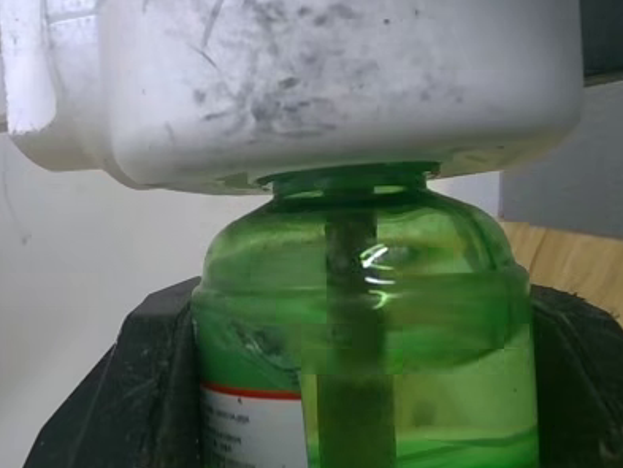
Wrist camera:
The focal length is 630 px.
Query: Guess how far the spot at pixel <397, 110> is from the lens.
[A] 31 millimeters [B] 183 millimeters [C] 56 millimeters [D] 102 millimeters
Result: [C] 56 millimeters
Query: From the camera, how far is the mosquito repellent heater seen at <333, 40>?
[A] 102 millimeters [B] 56 millimeters [C] 31 millimeters [D] 187 millimeters
Result: [B] 56 millimeters
Query: i need the depth for the spot at pixel <297, 360>
[A] 153 millimeters [B] 101 millimeters [C] 67 millimeters
Result: [C] 67 millimeters
Query: Find the depth of the spot at pixel <267, 398>.
[A] 23 millimeters [B] 13 millimeters [C] 69 millimeters [D] 39 millimeters
Result: [C] 69 millimeters
Query: The spot at pixel <397, 110> is how far from the mosquito repellent heater seen at <333, 40>?
Result: 8 millimeters
Query: In this picture, how far from the camera is the spot at pixel <217, 140>?
[A] 127 millimeters [B] 267 millimeters [C] 28 millimeters [D] 60 millimeters
Result: [D] 60 millimeters
Query: depth from camera for the spot at pixel <316, 437>
[A] 38 millimeters [B] 121 millimeters [C] 217 millimeters [D] 68 millimeters
Result: [D] 68 millimeters
